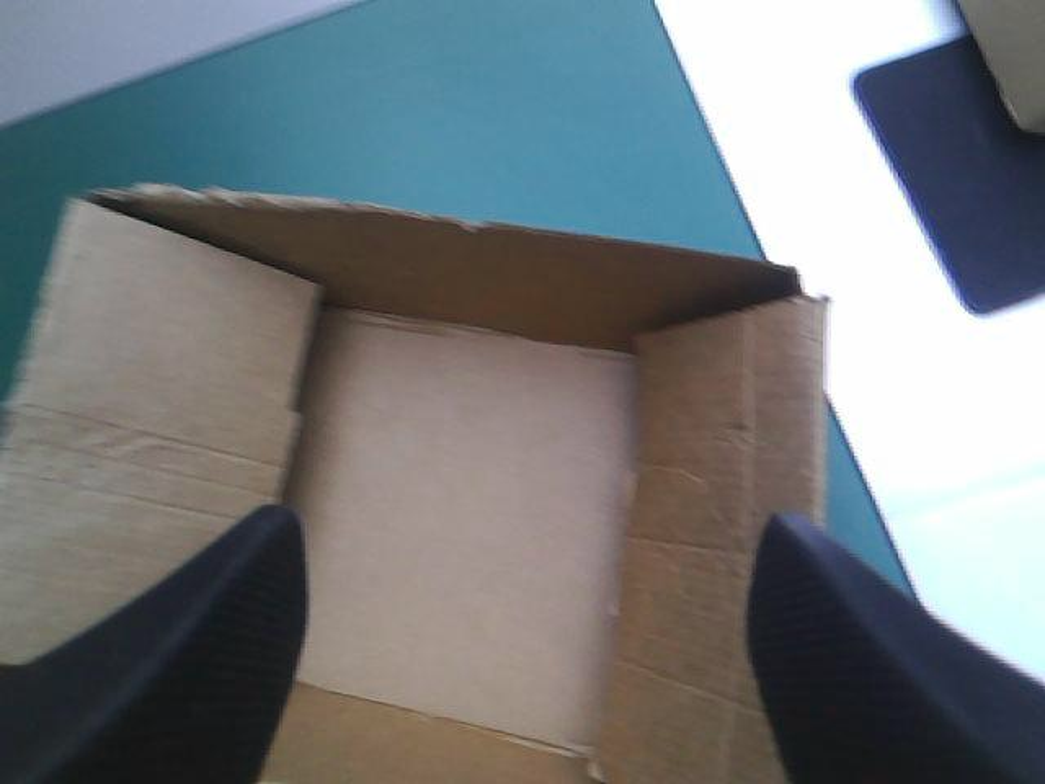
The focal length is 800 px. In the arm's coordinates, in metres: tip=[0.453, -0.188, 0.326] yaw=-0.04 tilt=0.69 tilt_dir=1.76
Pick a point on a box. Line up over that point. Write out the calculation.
Box: at (534, 436)
Going straight down, the gripper lands at: (617, 595)
Error right in the picture ~ -0.036 m
Error up in the picture ~ 0.068 m
Picture right, in the arm's axes = (cos(yaw), sin(yaw)) = (cos(-0.04), sin(-0.04)) = (0.999, -0.040)
Picture up, in the arm's axes = (-sin(yaw), cos(yaw)) = (0.040, 0.999)
Move = error right * picture right + error up * picture up = -0.036 * (0.999, -0.040) + 0.068 * (0.040, 0.999) = (-0.033, 0.069) m
Target = tip + move = (0.453, -0.188) + (-0.033, 0.069) = (0.420, -0.119) m
Distance to move = sqrt((-0.033)**2 + 0.069**2) = 0.076 m
Lined up before the move (within 0.02 m)? 0.076 >= 0.02, so no
